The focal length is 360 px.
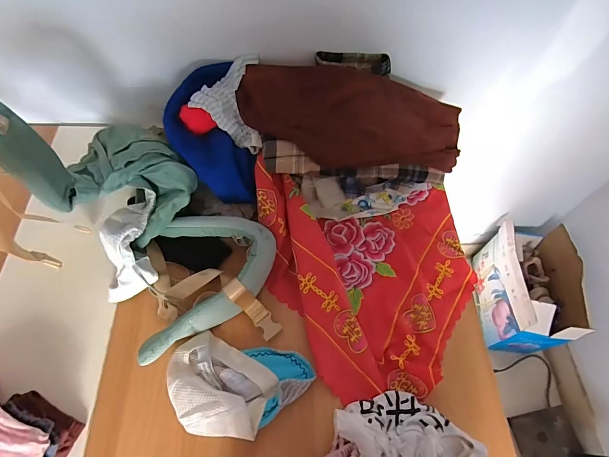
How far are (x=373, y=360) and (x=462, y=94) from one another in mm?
954

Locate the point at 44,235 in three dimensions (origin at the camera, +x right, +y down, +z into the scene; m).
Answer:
(-0.443, 0.011, 0.630)

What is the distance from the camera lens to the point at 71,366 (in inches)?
21.75

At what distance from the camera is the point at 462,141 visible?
127.1cm

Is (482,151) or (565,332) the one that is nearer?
(565,332)

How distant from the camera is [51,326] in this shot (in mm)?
579

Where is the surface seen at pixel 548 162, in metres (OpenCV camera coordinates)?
(0.755, -0.204, 1.109)

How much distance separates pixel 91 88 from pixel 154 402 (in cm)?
59.2

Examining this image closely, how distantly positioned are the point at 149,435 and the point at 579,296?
3.970ft

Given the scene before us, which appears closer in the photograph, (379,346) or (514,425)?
(379,346)

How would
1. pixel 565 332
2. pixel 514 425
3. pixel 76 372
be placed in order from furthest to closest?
pixel 514 425
pixel 565 332
pixel 76 372

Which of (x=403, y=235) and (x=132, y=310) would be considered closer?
(x=132, y=310)

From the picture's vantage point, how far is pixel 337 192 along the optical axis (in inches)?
26.58

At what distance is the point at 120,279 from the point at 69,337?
118 millimetres

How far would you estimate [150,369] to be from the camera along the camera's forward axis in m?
0.550

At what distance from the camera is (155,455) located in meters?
0.498

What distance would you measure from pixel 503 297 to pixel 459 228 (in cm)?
38.9

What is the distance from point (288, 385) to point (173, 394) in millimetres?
160

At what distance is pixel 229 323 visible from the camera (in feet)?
1.921

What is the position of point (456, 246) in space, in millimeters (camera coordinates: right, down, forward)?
(284, 34, 673)

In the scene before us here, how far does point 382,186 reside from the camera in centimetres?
63.6

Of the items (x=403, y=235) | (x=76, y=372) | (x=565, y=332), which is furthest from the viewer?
(x=565, y=332)

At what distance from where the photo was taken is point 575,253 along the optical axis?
112.9 cm
